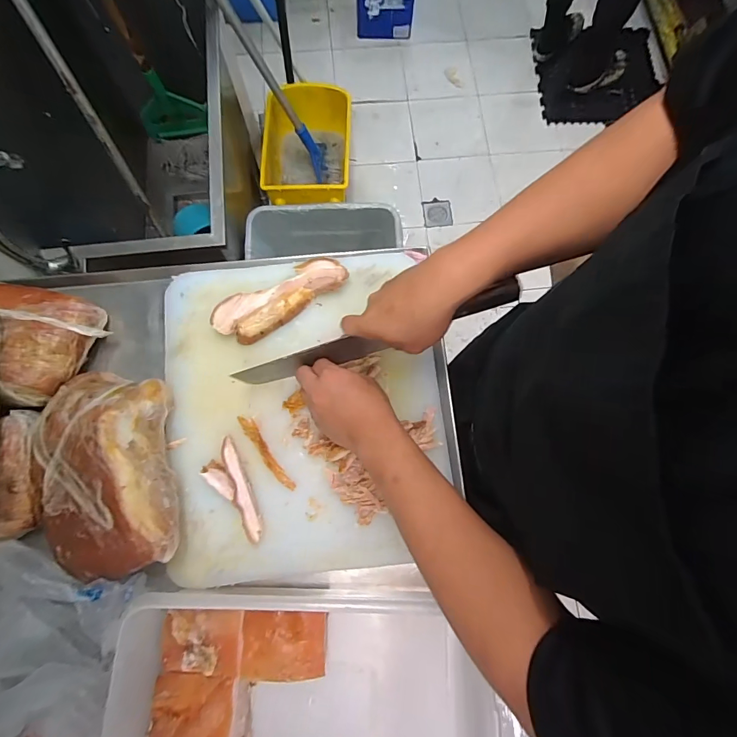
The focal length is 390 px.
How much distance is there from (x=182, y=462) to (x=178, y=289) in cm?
22.7

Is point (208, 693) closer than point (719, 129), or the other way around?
point (719, 129)

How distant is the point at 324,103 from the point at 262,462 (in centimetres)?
127.9

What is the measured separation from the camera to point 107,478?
0.40m

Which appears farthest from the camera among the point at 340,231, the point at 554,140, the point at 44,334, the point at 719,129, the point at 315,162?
the point at 554,140

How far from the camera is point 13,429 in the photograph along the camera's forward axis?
457 mm

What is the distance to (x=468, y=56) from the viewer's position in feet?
5.39

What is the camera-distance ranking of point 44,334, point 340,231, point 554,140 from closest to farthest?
point 44,334 → point 340,231 → point 554,140

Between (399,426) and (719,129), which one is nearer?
(719,129)

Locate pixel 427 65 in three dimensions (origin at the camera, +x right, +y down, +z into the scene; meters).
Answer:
(0.244, -1.255, 1.626)

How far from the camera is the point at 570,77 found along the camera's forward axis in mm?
1618

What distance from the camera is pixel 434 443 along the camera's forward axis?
0.48 metres

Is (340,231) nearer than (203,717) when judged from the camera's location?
No

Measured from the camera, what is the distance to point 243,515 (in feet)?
1.48

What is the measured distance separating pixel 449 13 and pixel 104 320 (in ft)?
6.44

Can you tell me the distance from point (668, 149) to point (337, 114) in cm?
130.9

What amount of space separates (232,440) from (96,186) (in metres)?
0.80

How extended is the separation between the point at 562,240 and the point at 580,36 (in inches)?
77.98

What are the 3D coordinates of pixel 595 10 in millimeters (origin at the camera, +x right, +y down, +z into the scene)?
(920, -1455, 1595)

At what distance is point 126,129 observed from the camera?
3.493ft

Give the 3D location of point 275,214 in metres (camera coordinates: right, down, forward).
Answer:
(-0.237, -0.393, 1.005)

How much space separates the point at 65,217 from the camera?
0.89 meters

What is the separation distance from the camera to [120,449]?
40.4 centimetres
